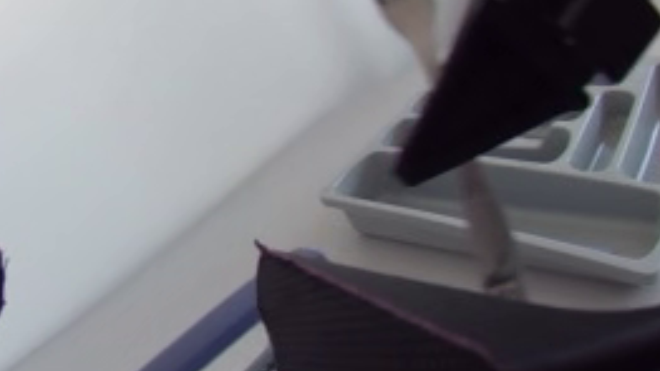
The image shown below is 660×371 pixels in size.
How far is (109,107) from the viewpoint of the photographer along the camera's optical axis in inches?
27.71

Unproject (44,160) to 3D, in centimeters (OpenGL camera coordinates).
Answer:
(-35.6, 2.8, -65.2)

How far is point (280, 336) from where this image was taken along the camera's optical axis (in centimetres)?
10.4

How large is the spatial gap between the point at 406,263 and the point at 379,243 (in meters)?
0.051

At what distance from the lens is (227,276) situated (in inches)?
25.59

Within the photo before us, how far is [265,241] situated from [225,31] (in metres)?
0.328

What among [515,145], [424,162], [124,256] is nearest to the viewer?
[424,162]

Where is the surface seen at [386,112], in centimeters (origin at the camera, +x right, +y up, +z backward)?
(8.5, 10.3, -83.7)

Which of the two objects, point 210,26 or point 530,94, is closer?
point 530,94

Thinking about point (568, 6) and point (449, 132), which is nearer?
point (568, 6)

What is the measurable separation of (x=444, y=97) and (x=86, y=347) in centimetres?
57.7

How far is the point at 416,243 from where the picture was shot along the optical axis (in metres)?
0.555

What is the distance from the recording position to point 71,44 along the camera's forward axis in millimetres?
659

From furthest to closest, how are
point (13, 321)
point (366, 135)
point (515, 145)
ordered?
point (366, 135) > point (13, 321) > point (515, 145)

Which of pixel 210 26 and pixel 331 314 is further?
pixel 210 26

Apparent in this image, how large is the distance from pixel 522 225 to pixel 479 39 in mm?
362

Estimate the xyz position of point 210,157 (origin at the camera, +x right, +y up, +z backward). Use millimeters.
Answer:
(-173, 40, -815)

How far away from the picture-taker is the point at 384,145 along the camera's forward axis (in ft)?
2.113

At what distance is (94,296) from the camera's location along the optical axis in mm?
716

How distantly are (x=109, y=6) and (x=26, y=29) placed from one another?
0.120 meters

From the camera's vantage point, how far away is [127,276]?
74.6 centimetres

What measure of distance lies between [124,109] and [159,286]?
0.240 metres

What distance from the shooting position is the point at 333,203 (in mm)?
586
